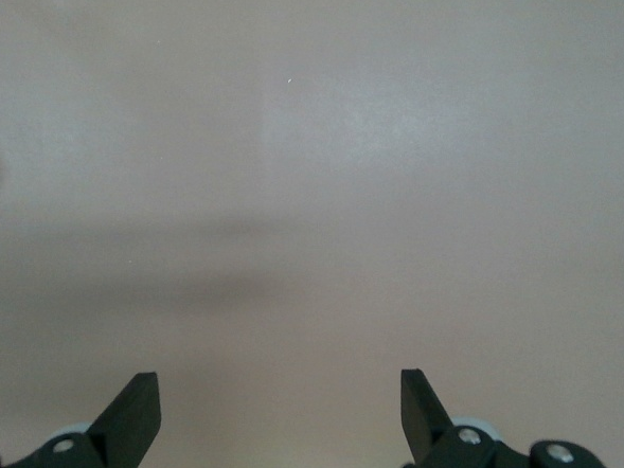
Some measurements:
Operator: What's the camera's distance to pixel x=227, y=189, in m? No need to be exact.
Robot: Its depth is about 0.62 m.
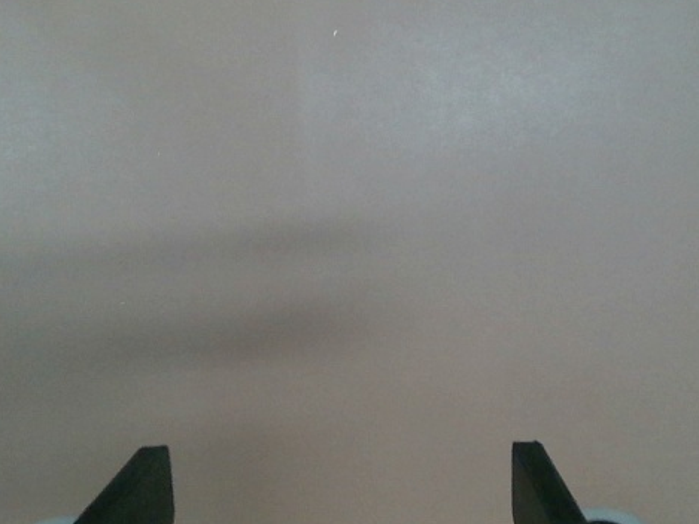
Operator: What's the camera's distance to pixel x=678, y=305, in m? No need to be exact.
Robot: Its depth is about 0.60 m.
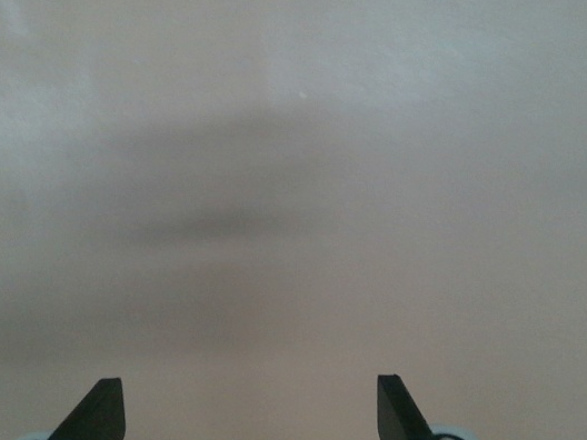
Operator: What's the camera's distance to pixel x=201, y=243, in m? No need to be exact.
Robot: Its depth is about 0.56 m.
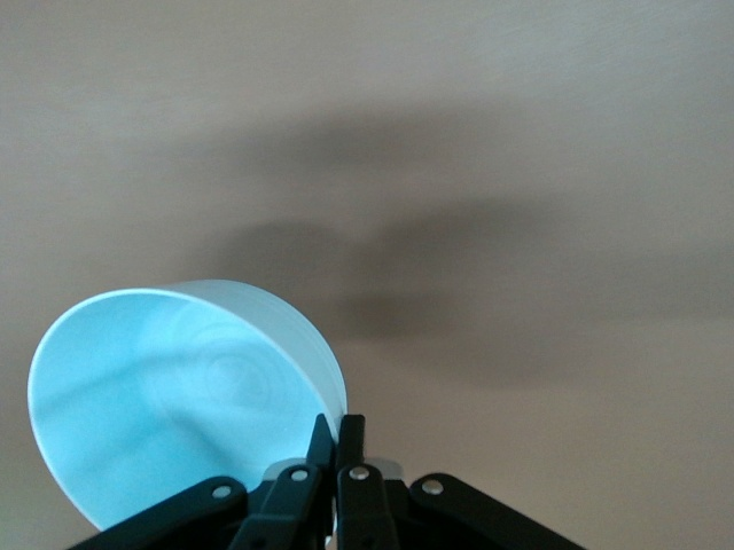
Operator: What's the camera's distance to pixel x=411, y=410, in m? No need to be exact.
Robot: Its depth is about 0.31 m.
